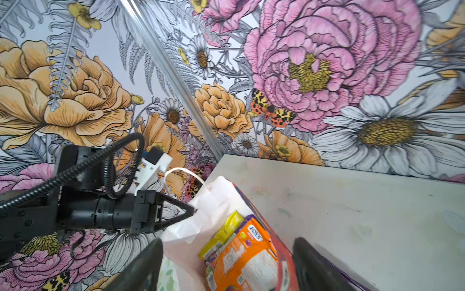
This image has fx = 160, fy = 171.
Is the orange packet at pixel [246, 259] to the right of the parallel jaws? Return a boolean.
Answer:
true
Does the yellow packet at pixel [226, 229] fall inside a 19 inches radius around the gripper's fingertips? Return a boolean.
Answer:
true
Which vertical direction in the frame moves the gripper away from the orange packet at pixel [246, 259]?
Answer:
up
